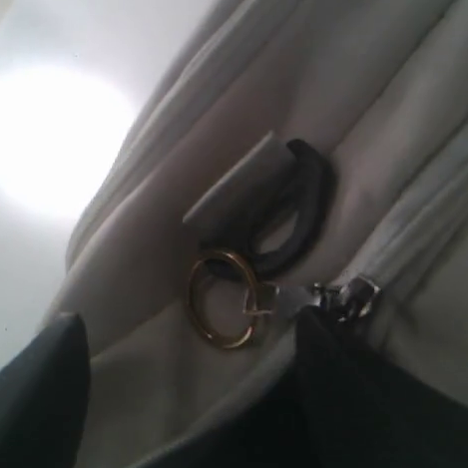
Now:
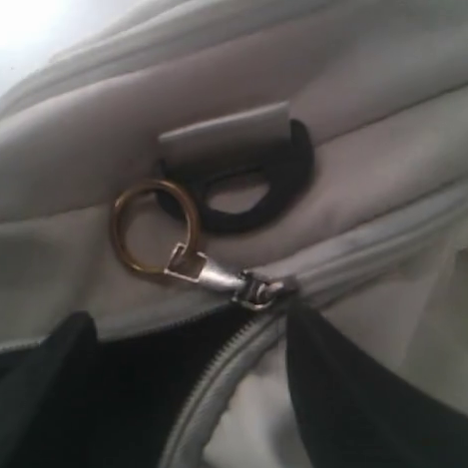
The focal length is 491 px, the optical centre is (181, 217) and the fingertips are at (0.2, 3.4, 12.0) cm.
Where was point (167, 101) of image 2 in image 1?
[179, 188]
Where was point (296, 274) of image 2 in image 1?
[365, 271]
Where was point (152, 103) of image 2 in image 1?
[167, 196]
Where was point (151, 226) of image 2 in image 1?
[221, 300]
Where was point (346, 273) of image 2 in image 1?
[415, 244]
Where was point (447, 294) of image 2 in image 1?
out of view
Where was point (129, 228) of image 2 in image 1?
[206, 311]
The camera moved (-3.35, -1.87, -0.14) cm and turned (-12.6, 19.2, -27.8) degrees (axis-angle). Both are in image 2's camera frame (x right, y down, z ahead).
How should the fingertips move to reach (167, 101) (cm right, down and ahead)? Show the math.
In image 1: (179, 188)
Lens distortion: small
Corrected for the turn = (179, 188) rotated by (12.6, -19.2, 27.8) degrees = (54, 36)
Disparity in x = 54 - 167 = -113 px
Pixels from centre = 54 - 181 = -127 px
Depth = (focal length * move right - pixels from centre * move ahead) / disparity = (491 * (-3.35) - (-127) * (-0.14)) / (-113) = (-1644.85 - 17.78) / (-113) = -1662.63 / (-113) = 14.7 cm
Right of the camera = (x - centre x) * depth / focal length = (167 - 181) * 14.7 / 491 = -0.4 cm
Down from the camera = (y - centre y) * depth / focal length = (101 - 217) * 14.7 / 491 = -3.5 cm
From the fingertips = (right, down, depth) - fingertips = (-0.4, -3.5, 14.7) - (0.2, 3.4, 12.0) = (-0.6, -6.9, 2.7) cm
Between the fingers? no
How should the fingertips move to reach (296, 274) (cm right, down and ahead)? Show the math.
In image 1: (365, 271)
Lens distortion: small
Corrected for the turn = (365, 271) rotated by (12.6, -19.2, 27.8) degrees = (179, 202)
Disparity in x = 179 - 296 = -117 px
Pixels from centre = 179 - 181 = -2 px
Depth = (focal length * move right - pixels from centre * move ahead) / disparity = (491 * (-3.35) - (-2) * (-0.14)) / (-117) = (-1644.85 - 0.28) / (-117) = -1645.13 / (-117) = 14.1 cm
Right of the camera = (x - centre x) * depth / focal length = (296 - 181) * 14.1 / 491 = 3.3 cm
Down from the camera = (y - centre y) * depth / focal length = (274 - 217) * 14.1 / 491 = 1.6 cm
From the fingertips = (right, down, depth) - fingertips = (3.3, 1.6, 14.1) - (0.2, 3.4, 12.0) = (3.1, -1.8, 2.1) cm
Between the fingers? no
